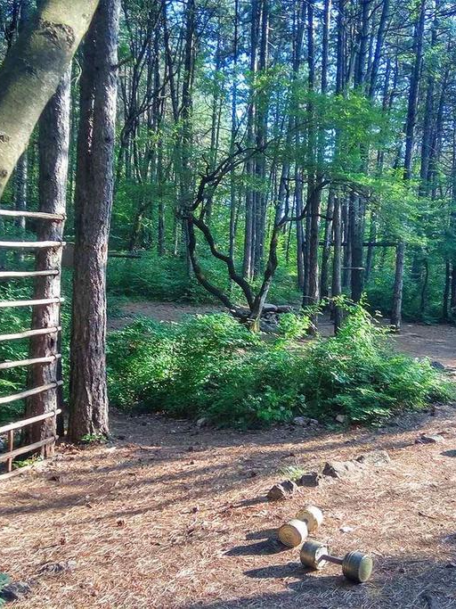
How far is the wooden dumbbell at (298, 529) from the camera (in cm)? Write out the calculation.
Edges: (280, 542), (321, 510)
Actual size ≈ 33.9 cm
Apparent size = √((321 - 280)² + (542 - 510)²) = 52 px
Focal length ≈ 610 px
Distance = focal length × actual size / apparent size = 610 × 33.9 / 52 = 397.7 cm
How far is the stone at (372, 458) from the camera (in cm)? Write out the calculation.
Edges: (354, 460), (389, 454)
Actual size ≈ 32.4 cm
Apparent size = √((389 - 354)² + (460 - 454)²) = 36 px
Distance = focal length × actual size / apparent size = 610 × 32.4 / 36 = 549.0 cm
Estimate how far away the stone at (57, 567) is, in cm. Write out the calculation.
Edges: (41, 569), (77, 564)
Actual size ≈ 24.0 cm
Apparent size = √((77 - 41)² + (569 - 564)²) = 36 px
Distance = focal length × actual size / apparent size = 610 × 24.0 / 36 = 406.7 cm
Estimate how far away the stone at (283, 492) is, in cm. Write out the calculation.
Edges: (266, 497), (296, 485)
Actual size ≈ 25.7 cm
Apparent size = √((296 - 266)² + (497 - 485)²) = 32 px
Distance = focal length × actual size / apparent size = 610 × 25.7 / 32 = 489.9 cm
